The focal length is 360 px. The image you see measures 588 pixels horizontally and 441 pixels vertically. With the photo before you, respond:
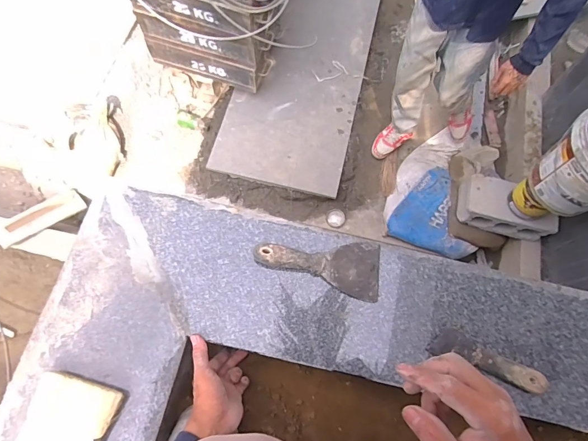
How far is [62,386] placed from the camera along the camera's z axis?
0.478 meters

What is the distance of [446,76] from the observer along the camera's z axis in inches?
53.63

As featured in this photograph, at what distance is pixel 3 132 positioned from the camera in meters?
1.814

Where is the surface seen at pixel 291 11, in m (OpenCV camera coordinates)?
(-0.003, -1.151, 2.080)

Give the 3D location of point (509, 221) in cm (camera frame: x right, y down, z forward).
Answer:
(97.0, 0.7, 157.1)

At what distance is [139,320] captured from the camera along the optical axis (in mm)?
542

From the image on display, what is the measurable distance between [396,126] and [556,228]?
0.850 meters

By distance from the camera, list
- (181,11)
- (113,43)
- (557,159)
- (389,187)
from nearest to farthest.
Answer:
(557,159), (181,11), (389,187), (113,43)

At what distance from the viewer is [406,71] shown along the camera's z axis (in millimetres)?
1408

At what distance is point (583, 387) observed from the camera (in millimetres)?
513

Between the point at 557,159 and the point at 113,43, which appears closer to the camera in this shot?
the point at 557,159

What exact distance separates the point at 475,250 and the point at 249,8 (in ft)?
4.734

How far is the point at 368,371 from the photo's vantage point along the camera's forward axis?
1.700 ft

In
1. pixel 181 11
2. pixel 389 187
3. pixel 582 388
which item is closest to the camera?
pixel 582 388

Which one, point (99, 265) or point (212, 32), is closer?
point (99, 265)

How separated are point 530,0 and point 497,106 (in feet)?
2.115

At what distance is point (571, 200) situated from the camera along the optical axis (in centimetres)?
121.4

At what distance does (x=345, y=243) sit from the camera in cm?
58.7

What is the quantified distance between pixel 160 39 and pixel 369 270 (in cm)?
163.7

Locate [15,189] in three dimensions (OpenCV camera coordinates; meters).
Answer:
(-1.424, -0.151, 1.976)

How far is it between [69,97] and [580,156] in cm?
215.5

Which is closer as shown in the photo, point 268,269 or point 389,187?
point 268,269

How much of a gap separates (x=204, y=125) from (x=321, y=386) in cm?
158.5
